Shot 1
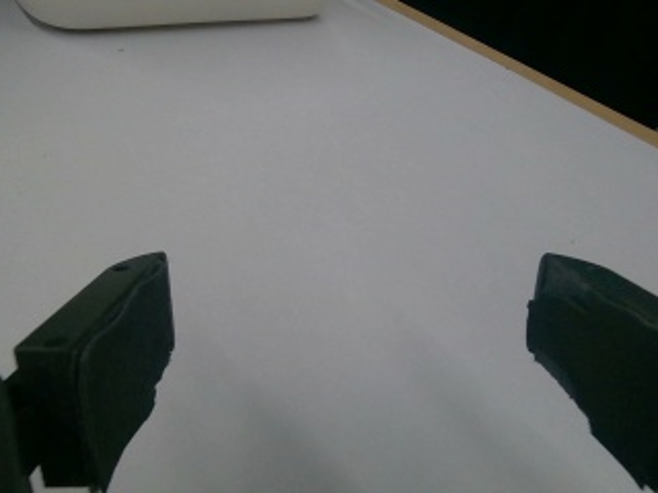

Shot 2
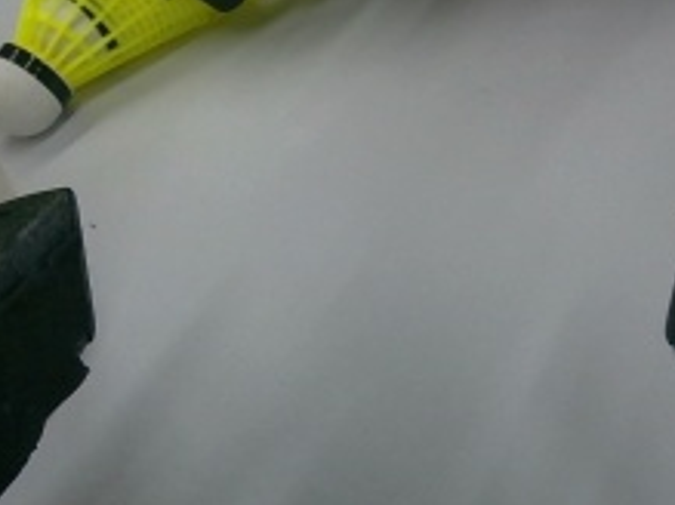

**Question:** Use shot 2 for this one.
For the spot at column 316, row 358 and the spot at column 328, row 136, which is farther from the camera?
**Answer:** the spot at column 328, row 136

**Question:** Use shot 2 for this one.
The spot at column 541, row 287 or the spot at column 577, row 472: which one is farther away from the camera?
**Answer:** the spot at column 541, row 287

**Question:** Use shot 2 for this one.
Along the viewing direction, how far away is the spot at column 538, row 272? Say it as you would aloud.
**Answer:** fifteen centimetres

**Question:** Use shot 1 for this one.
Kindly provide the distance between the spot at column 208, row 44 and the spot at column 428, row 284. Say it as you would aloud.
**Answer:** twenty-four centimetres

